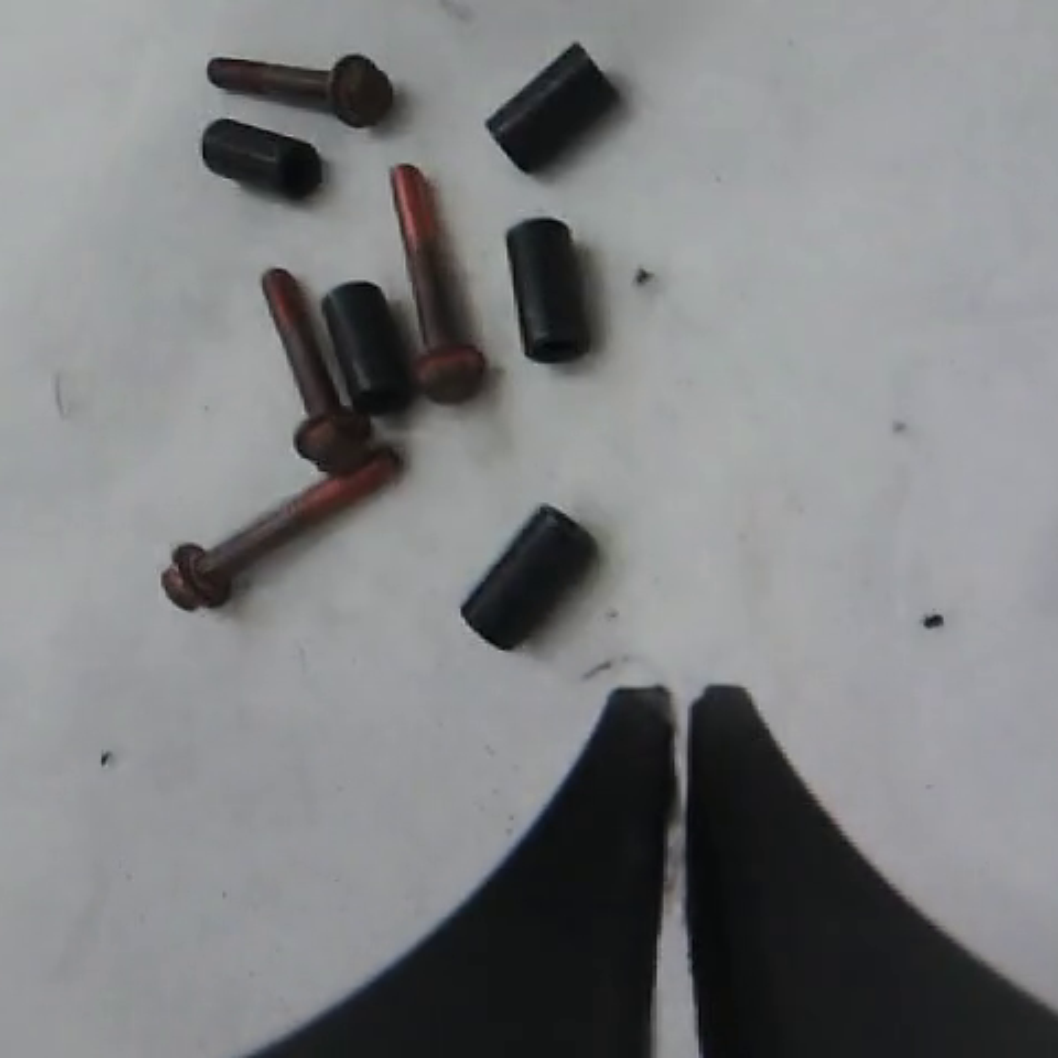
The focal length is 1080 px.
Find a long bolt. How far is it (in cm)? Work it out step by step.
Location: (201, 574)
Endpoints: (165, 592), (389, 484)
Apparent size = sqrt((389 - 165)**2 + (592 - 484)**2) = 249 px
Real size ~ 6.9 cm
Distance from the camera = focal length * real size / apparent size = 1080 * 6.9 / 249 = 29.9 cm
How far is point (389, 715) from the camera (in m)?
0.288
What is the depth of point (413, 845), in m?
0.277
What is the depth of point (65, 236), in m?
0.373
